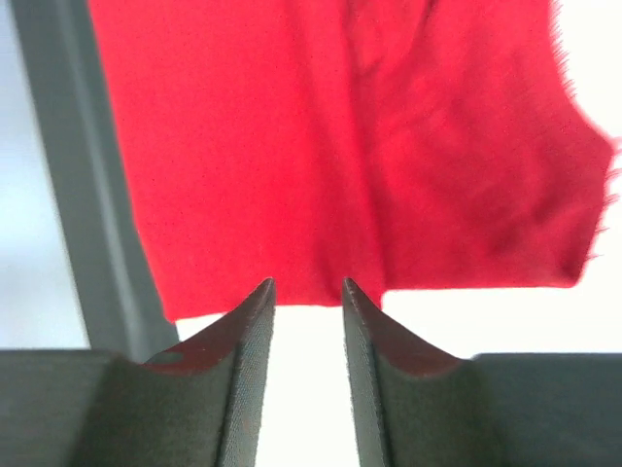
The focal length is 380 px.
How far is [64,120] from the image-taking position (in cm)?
33.9

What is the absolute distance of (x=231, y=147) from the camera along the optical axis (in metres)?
0.240

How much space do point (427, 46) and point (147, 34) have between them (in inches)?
7.15

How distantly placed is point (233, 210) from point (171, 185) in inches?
2.06

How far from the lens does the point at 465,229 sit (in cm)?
20.5

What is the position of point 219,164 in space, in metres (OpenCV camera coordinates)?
(-0.059, -0.047, 0.245)

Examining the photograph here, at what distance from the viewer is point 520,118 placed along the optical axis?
0.189 meters

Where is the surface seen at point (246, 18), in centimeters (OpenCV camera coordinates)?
(-3.9, -13.0, 22.5)

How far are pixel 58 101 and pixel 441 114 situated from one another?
329mm

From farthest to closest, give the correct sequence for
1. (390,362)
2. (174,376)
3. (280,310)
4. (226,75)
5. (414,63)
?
(280,310) → (226,75) → (414,63) → (390,362) → (174,376)

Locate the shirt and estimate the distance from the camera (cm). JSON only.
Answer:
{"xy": [340, 146], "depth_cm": 22.0}

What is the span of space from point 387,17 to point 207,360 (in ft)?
0.665

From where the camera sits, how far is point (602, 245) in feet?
0.609

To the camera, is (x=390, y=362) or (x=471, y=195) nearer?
(x=390, y=362)

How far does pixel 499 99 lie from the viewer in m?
0.192

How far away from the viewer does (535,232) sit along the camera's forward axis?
0.633 ft

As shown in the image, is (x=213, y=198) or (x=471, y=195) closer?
(x=471, y=195)

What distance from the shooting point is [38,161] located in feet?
1.193
